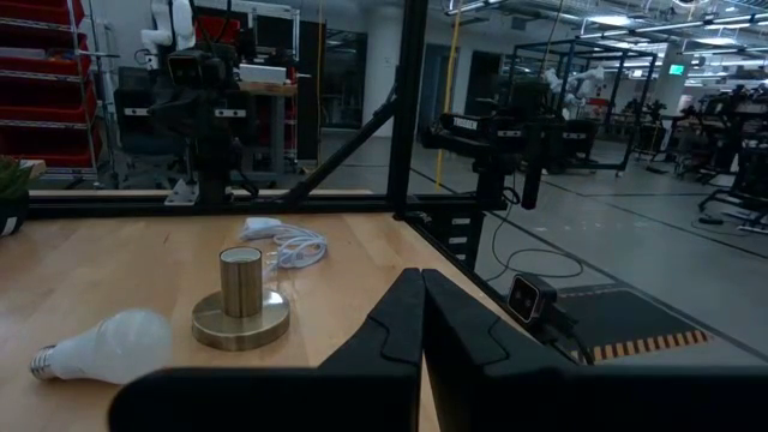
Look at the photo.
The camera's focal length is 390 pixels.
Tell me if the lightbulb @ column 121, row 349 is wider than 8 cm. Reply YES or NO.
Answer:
NO
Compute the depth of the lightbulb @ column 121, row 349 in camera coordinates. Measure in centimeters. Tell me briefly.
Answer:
29.4 cm or so.
